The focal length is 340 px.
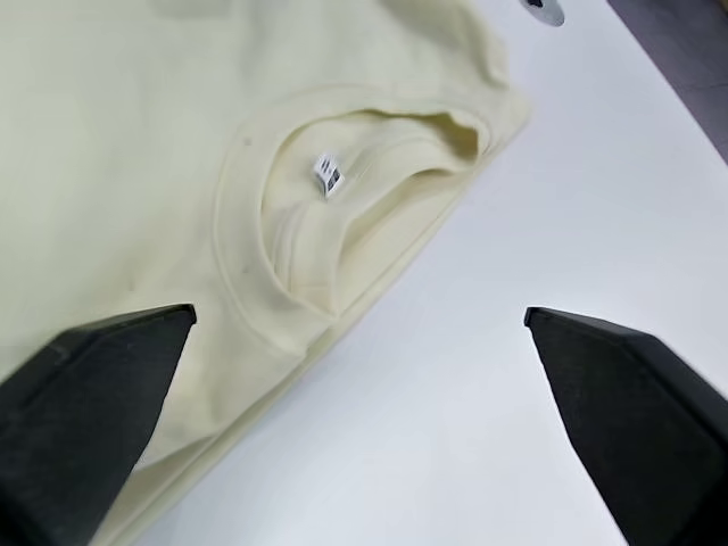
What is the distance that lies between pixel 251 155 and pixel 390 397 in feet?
0.460

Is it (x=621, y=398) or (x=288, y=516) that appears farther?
(x=288, y=516)

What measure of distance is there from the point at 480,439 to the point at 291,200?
0.158 metres

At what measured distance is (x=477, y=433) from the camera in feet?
0.597

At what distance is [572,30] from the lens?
1.057 ft

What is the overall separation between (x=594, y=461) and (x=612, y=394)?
0.018m

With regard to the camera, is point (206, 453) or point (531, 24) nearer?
point (206, 453)

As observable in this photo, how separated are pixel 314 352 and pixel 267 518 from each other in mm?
70

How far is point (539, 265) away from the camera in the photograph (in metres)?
0.227

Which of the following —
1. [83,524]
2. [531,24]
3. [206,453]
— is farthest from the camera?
[531,24]

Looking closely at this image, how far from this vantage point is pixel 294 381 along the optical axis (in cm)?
15.8

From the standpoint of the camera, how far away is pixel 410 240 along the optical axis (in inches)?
7.87

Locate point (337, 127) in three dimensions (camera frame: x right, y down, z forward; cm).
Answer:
(-1.5, -9.4, 19.8)

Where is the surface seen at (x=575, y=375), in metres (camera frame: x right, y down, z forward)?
(0.048, 0.019, 0.079)

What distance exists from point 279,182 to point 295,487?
0.142m

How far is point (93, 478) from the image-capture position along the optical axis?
2.52 inches

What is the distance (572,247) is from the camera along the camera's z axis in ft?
0.782

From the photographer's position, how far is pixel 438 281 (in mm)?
202

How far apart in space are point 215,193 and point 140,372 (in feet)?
0.361

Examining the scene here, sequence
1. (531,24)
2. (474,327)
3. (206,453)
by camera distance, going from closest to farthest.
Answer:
1. (206,453)
2. (474,327)
3. (531,24)

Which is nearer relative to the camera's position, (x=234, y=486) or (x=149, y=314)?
(x=149, y=314)

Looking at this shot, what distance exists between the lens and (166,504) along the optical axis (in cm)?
13.4

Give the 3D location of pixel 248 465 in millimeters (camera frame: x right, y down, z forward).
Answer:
(-49, 74, 147)
